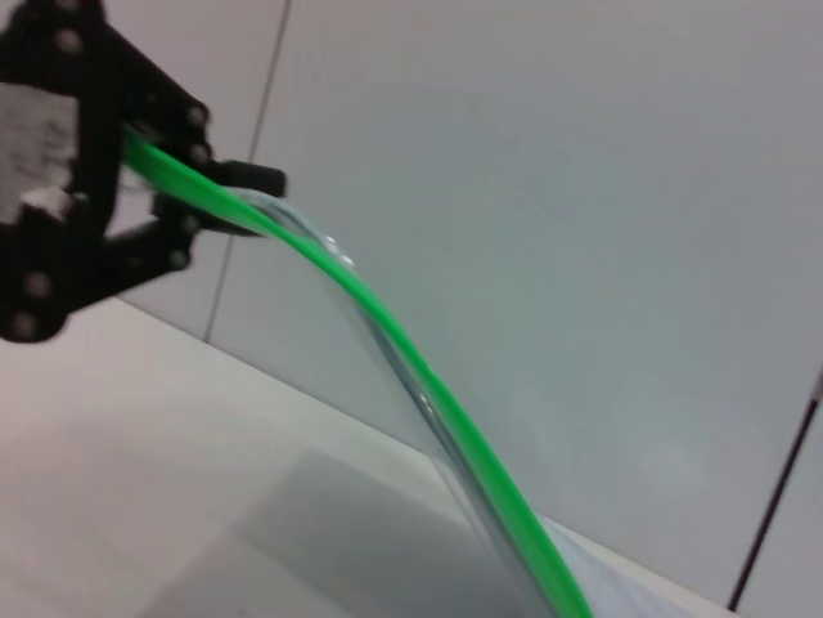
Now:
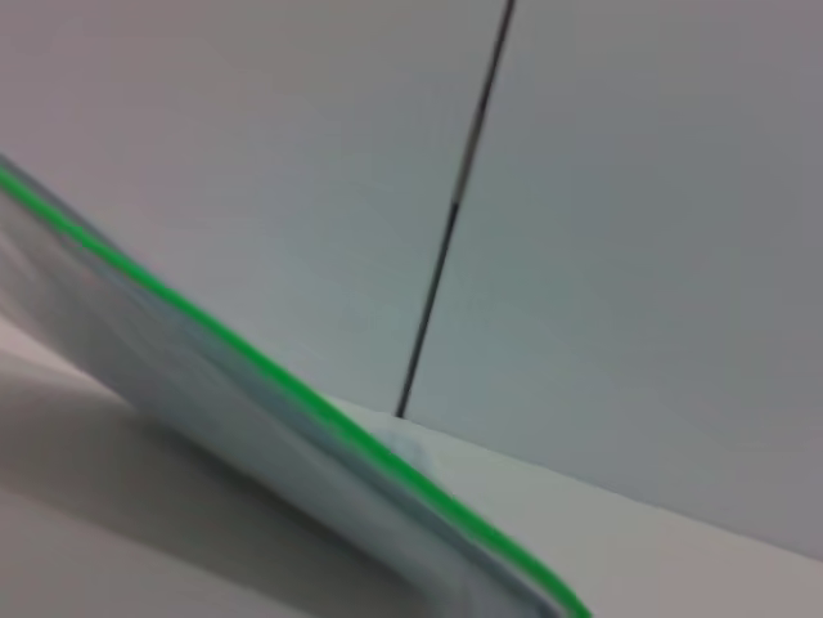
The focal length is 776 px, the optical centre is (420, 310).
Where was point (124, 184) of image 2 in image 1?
[476, 345]
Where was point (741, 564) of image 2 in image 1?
out of view
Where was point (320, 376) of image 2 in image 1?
[647, 553]
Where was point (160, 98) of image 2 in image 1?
[520, 273]
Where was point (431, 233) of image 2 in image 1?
[786, 426]
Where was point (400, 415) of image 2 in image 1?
[732, 609]
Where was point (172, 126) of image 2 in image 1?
[528, 298]
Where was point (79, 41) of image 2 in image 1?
[454, 220]
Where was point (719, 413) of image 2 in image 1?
out of view
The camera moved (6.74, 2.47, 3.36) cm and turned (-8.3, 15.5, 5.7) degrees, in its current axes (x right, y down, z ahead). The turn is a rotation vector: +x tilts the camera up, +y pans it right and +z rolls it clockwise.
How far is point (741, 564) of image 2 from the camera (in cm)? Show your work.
In image 1: out of view, so can't triangulate
Depth by eye ≈ 36.6 cm
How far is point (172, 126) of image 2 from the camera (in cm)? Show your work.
In image 1: (528, 298)
Lens distortion: small
With the camera's turn undone = (528, 298) rotated by (8.3, -15.5, -5.7) degrees = (309, 184)
Parallax in x = 309 − 172 = 137 px
Pixels from centre = 309 − 420 = -111 px
Depth = (focal length × move right − pixels from centre × move ahead) ÷ parallax = (776 × 6.74 − (-111) × 3.36) ÷ 137 = (5230.24 − (-372.96)) ÷ 137 = 5603.2 ÷ 137 = 40.9 cm
